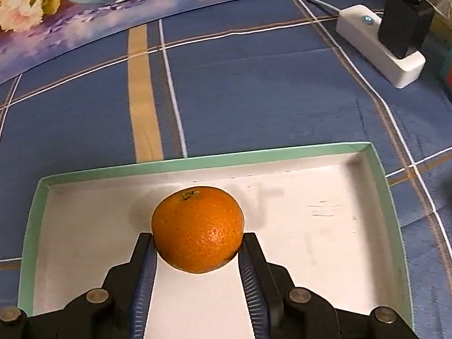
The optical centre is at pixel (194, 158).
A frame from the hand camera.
<question>Using the camera axes x right, y up, z backward, what are the x, y, z coordinates of the power strip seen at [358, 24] in inches?</question>
<answer>(7.3, 6.3, -10.5)</answer>
